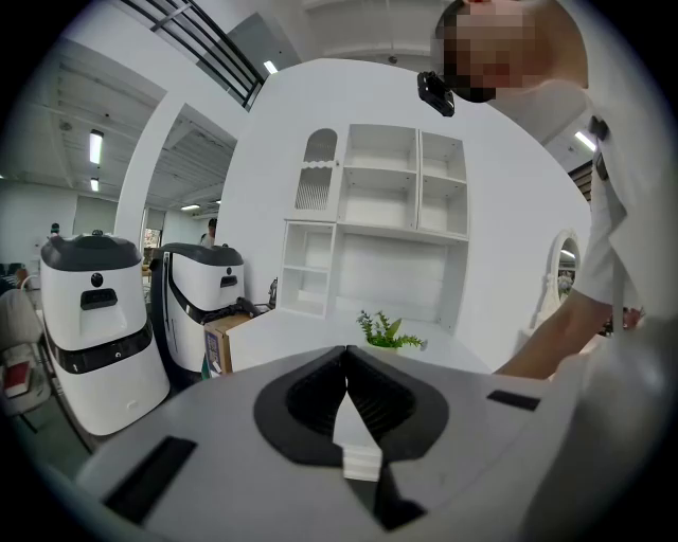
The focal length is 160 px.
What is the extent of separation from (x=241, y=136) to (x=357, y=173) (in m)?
1.688

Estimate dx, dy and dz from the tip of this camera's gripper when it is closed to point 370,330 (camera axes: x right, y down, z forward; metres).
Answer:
(0.084, 0.152, 0.394)

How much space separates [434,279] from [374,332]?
2.239 feet

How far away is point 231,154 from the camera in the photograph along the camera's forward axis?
168.2 centimetres

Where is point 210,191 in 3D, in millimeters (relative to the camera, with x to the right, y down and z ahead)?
(-3096, -1831, 2904)

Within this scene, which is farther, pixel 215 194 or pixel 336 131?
pixel 215 194

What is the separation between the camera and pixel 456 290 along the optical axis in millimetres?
766

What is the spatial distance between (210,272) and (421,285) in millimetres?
1320

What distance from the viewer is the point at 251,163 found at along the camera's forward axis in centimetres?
128.0

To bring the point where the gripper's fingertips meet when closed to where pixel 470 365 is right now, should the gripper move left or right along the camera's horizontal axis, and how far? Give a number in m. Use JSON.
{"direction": "right", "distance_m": 0.475}

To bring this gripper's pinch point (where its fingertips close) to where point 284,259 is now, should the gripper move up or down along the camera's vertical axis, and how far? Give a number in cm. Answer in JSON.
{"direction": "up", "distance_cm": 10.2}

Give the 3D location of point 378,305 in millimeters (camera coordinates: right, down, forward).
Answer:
(236, 238, 1006)

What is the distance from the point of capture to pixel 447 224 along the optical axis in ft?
2.956

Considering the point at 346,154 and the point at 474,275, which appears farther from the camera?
the point at 474,275

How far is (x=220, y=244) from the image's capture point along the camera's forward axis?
54.34 inches

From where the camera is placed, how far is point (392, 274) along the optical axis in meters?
1.014

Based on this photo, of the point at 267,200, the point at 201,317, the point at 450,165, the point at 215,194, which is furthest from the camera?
the point at 215,194

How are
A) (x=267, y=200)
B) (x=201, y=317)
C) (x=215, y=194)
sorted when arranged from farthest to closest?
(x=215, y=194) → (x=267, y=200) → (x=201, y=317)

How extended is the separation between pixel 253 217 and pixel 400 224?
1203mm

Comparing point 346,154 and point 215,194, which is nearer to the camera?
point 346,154

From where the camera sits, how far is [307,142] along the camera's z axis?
79.3cm

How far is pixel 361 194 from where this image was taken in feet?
3.280

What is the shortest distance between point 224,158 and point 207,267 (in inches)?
83.60

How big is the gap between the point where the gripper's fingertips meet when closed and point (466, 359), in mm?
696

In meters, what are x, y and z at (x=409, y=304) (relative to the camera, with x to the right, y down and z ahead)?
(0.441, 0.234, 0.992)

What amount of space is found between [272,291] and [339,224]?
71.5 cm

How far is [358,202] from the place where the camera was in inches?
39.65
